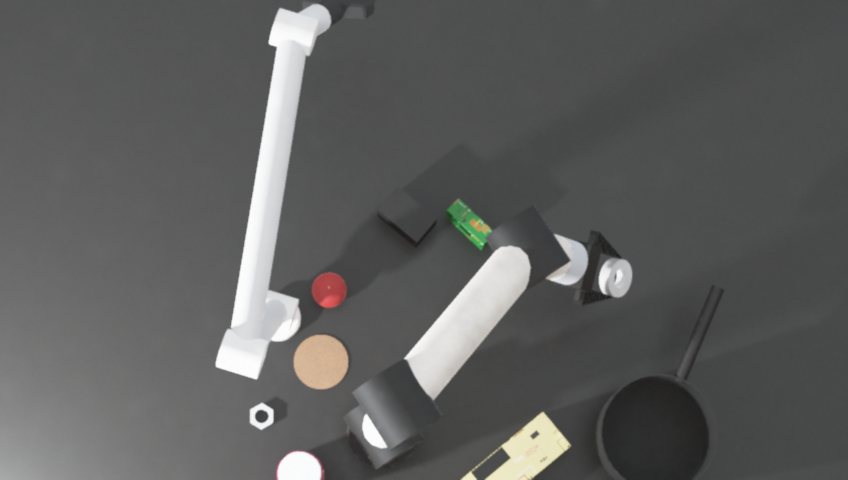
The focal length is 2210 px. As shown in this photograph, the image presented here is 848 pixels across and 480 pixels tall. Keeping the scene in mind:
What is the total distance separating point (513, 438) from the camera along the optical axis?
12.363ft

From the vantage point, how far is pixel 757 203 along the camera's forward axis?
3904mm

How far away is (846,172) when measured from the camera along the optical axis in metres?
3.917

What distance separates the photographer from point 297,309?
3822mm

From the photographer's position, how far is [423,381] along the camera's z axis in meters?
3.344

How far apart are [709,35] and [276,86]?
0.927 meters

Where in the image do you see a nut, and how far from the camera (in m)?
[256,410], 3.808 m

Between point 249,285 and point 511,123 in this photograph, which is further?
point 511,123

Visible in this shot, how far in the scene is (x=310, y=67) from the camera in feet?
12.857

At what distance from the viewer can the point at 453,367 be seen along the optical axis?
3.385 meters

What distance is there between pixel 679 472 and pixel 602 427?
153 mm

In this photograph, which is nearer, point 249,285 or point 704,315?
point 249,285

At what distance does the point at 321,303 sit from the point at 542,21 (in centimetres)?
64.3

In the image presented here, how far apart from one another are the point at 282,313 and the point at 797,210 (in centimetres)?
94.5

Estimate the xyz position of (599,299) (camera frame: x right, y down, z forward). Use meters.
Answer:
(0.293, 0.099, 3.694)

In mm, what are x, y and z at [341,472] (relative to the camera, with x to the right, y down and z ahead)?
(-142, 401, 3817)

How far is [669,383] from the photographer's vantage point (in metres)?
3.817
